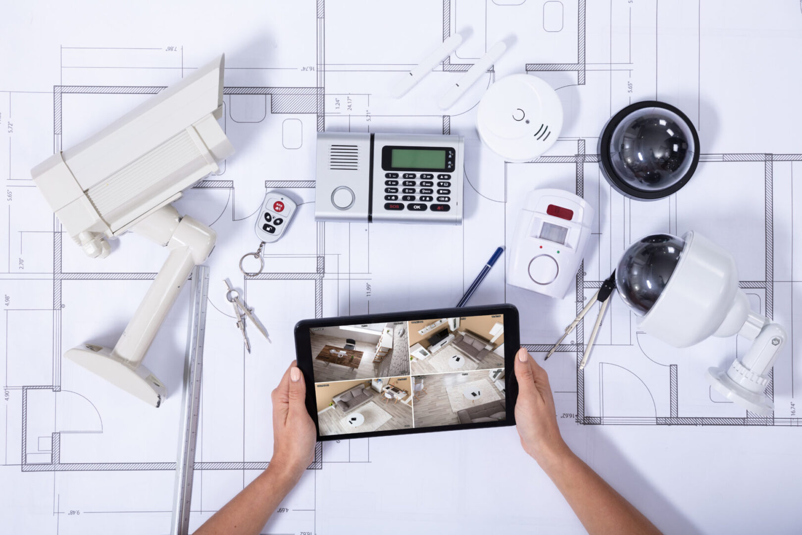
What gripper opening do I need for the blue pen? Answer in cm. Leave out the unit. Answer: 0.9
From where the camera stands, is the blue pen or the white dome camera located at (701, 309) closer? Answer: white dome camera
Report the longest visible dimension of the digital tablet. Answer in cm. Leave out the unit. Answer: 22.2
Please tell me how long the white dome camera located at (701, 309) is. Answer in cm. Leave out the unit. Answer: 20.8
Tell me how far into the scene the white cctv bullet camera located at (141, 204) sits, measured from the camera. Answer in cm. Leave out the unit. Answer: 54.4
